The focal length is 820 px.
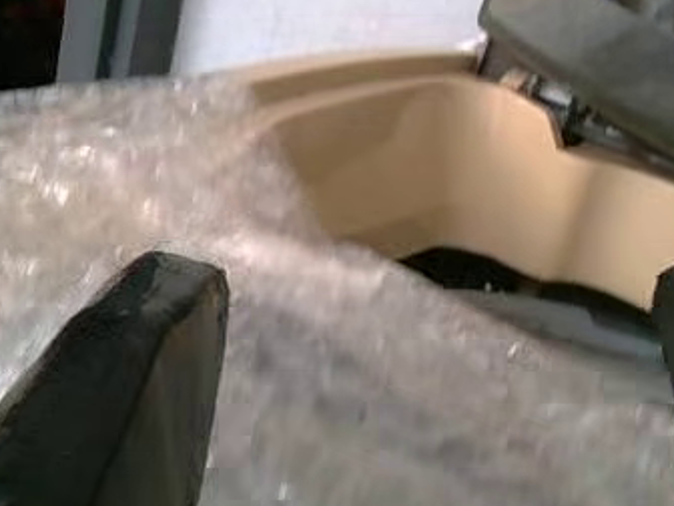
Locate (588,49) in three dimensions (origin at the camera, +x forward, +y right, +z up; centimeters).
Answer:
(39.2, 12.4, 10.0)

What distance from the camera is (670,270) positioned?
0.321 ft

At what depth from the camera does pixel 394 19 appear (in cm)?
62.1

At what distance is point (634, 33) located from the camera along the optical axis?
379 millimetres

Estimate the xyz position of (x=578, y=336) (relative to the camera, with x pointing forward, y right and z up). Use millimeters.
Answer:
(438, 132, -45)

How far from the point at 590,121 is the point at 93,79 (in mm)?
473

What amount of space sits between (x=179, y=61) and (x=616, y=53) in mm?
459

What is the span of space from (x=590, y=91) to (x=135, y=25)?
447mm

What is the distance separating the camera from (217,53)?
717mm

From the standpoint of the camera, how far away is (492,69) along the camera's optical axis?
442 mm

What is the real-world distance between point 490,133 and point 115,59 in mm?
427

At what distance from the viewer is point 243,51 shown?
2.301 ft

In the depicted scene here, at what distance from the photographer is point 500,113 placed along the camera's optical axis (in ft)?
1.337

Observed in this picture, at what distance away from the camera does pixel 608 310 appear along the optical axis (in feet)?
1.403

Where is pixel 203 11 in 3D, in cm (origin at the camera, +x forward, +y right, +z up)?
(71.8, -11.7, 21.3)

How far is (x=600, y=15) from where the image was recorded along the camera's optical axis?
387 mm

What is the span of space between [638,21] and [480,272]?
0.491 feet
